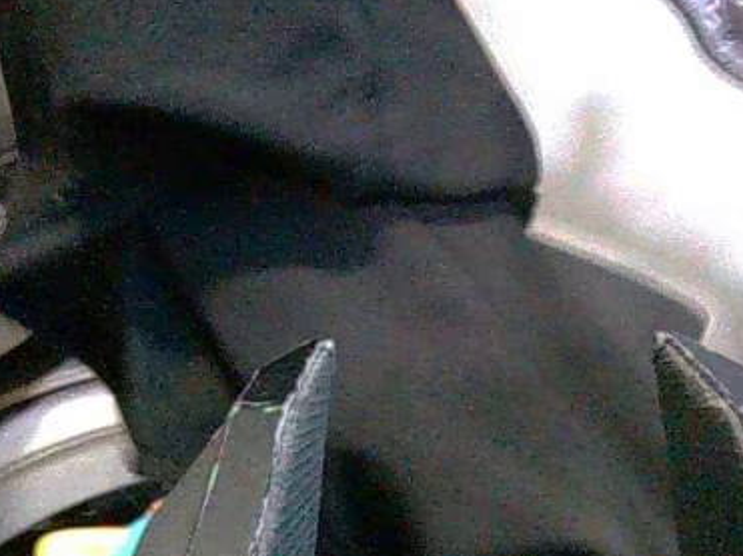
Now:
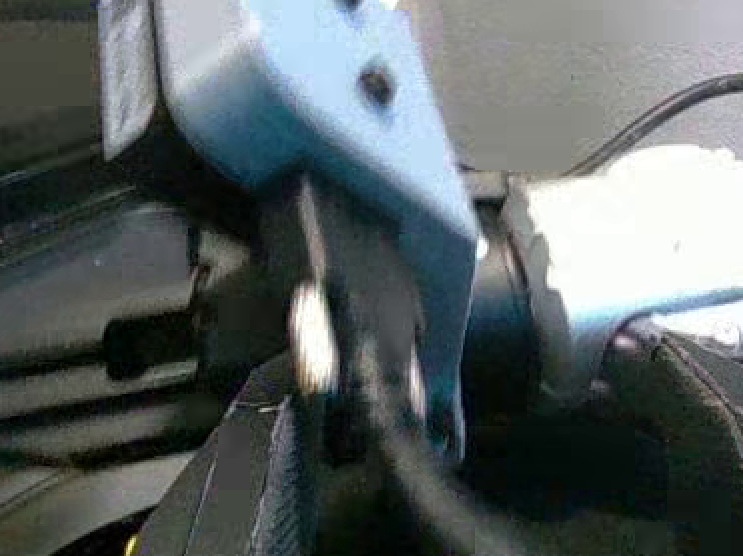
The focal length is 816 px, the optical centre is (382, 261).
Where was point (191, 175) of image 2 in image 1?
moved
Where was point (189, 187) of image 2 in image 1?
moved
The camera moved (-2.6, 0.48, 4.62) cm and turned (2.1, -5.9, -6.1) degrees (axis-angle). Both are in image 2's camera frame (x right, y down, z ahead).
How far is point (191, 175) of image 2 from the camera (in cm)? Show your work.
Match in image 1: it moved, so can't triangulate
Depth by eye ≈ 9.7 cm
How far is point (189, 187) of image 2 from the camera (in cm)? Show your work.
Match in image 1: it moved, so can't triangulate
Depth by eye ≈ 9.9 cm
